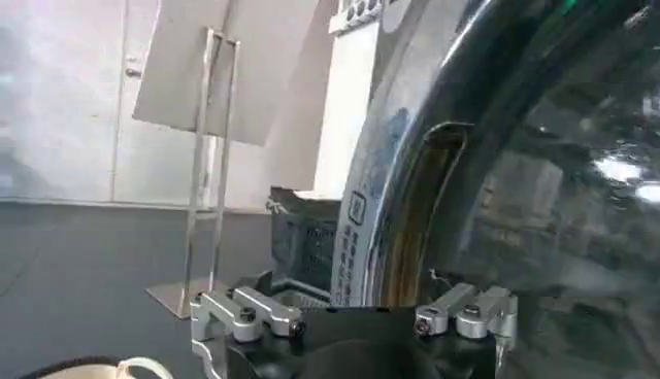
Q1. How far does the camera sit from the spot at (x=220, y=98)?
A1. 1.36 m.

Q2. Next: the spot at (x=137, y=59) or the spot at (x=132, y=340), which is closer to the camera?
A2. The spot at (x=132, y=340).

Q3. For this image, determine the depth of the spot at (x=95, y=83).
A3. 2.95 m.

